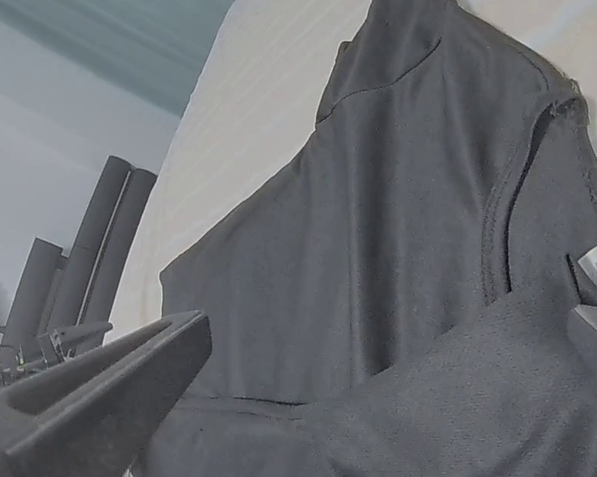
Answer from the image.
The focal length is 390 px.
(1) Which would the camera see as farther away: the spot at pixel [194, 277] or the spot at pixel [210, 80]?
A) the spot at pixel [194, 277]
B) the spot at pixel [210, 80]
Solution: B
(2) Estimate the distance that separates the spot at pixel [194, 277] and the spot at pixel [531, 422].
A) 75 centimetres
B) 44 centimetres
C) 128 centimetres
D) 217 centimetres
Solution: B
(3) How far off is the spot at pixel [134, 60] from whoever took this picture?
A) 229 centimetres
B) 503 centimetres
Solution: A
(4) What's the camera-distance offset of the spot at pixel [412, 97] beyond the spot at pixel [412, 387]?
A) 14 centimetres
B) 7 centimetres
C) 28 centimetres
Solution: B
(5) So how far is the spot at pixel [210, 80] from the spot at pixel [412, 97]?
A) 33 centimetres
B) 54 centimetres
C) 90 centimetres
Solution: C
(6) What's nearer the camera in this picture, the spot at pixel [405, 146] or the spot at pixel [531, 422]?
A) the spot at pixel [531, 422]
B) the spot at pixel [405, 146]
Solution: A
